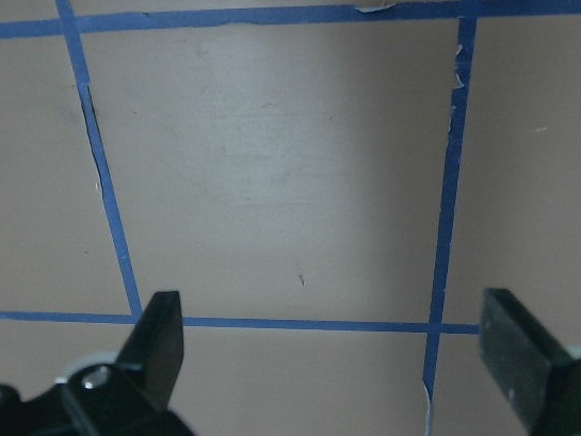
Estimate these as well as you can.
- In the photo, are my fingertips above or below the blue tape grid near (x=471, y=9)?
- Below
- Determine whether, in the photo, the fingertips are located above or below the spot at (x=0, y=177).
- Below
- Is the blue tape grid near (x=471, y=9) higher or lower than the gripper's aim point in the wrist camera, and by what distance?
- Up: 4.2 inches
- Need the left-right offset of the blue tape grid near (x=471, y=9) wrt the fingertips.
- Right: 3.4 inches
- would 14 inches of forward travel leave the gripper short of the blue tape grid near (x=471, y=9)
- No
